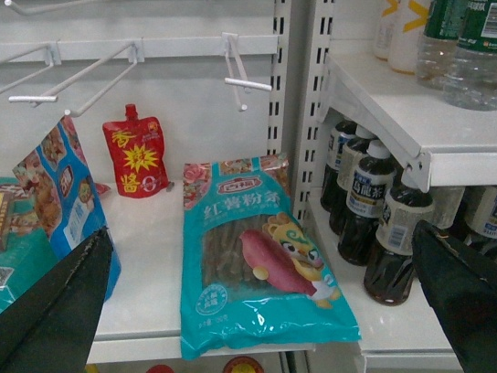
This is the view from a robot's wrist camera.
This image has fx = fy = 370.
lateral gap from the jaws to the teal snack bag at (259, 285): Right 3 centimetres.
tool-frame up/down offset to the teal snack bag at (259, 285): Down 28 centimetres.
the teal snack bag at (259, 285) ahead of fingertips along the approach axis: 23 centimetres.
